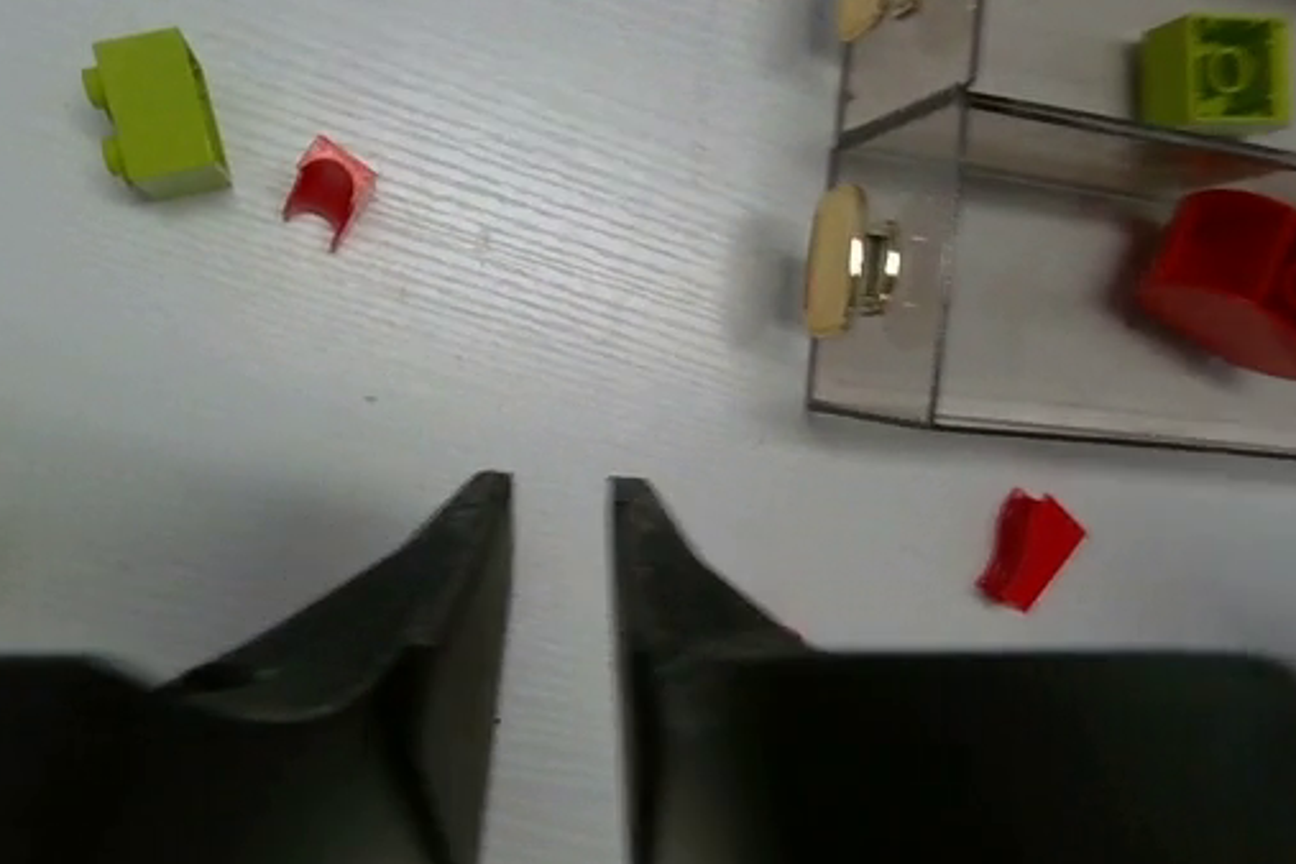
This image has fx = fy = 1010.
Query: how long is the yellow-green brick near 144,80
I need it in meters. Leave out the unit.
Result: 0.036
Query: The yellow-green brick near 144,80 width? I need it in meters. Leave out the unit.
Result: 0.021
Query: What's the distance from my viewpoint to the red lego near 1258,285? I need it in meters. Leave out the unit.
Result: 0.276
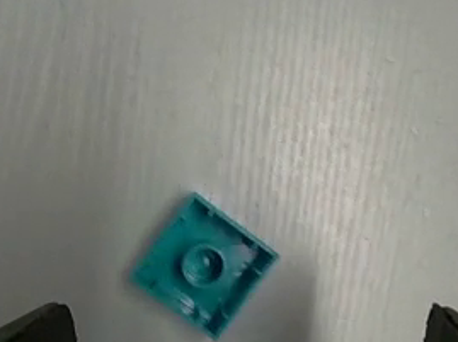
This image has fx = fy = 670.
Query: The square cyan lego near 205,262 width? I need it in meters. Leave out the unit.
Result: 0.031
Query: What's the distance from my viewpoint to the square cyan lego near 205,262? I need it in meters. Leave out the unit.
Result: 0.198
